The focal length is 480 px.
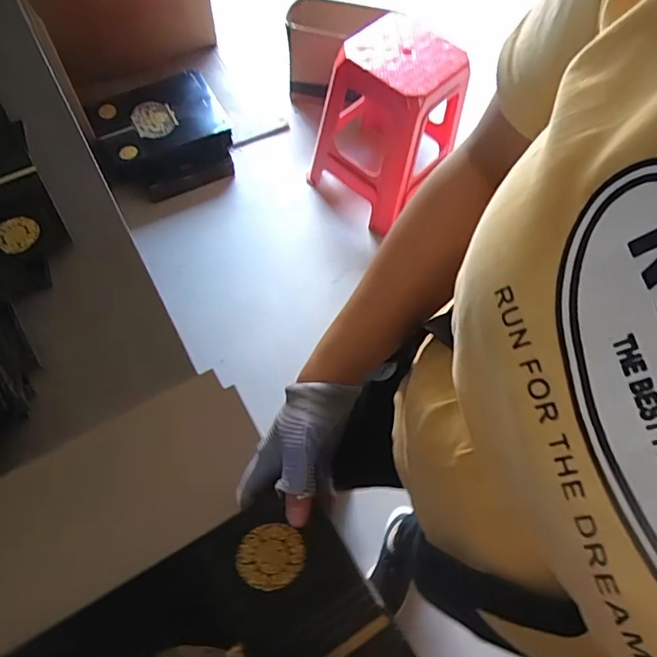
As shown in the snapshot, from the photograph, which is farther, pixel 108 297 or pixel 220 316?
pixel 220 316

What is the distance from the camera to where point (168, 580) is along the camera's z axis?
1.254 feet

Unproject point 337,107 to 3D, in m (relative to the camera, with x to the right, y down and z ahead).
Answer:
(0.025, -0.621, 1.348)

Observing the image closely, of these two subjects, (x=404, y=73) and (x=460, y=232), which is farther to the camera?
(x=404, y=73)

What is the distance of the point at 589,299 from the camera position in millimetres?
161

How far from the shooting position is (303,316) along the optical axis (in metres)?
1.381

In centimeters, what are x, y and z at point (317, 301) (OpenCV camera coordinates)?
(-3.2, -8.0, 139.8)

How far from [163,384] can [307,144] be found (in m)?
1.206

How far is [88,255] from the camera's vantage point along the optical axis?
1.936 feet

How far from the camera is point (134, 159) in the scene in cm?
143.0

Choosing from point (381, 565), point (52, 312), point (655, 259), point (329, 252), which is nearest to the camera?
point (655, 259)

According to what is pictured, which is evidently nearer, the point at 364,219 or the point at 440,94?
the point at 440,94

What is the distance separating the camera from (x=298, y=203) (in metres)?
1.523

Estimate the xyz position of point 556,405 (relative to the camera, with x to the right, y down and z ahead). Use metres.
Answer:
(0.079, 0.027, 0.166)

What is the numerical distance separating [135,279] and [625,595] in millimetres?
603

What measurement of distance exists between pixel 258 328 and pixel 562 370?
3.972ft

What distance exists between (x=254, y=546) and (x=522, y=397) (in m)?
0.294

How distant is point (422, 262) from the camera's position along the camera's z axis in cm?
36.9

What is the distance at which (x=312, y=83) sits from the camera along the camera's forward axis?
5.479ft

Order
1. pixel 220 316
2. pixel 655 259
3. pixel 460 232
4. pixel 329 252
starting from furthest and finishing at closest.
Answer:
pixel 329 252 > pixel 220 316 > pixel 460 232 > pixel 655 259

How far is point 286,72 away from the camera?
1590mm

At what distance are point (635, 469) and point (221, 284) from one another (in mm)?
1270

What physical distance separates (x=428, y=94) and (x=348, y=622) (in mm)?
1164
